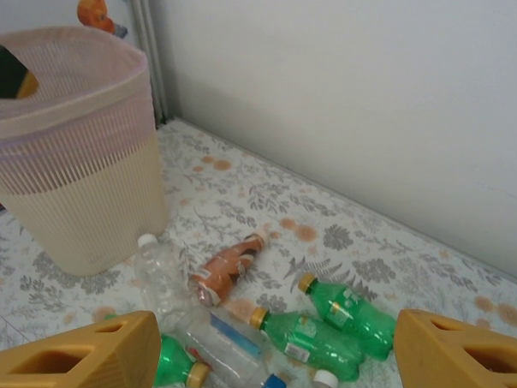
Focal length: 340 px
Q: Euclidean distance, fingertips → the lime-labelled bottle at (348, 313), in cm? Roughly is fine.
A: 40
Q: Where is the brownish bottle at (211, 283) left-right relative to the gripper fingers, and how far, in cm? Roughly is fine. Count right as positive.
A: -9
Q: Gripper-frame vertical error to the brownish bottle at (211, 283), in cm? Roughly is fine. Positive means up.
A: -25
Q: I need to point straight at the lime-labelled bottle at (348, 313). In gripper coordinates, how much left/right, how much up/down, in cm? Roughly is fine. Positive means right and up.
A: (10, -27)
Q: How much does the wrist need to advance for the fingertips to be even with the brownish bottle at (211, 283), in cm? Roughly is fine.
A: 32
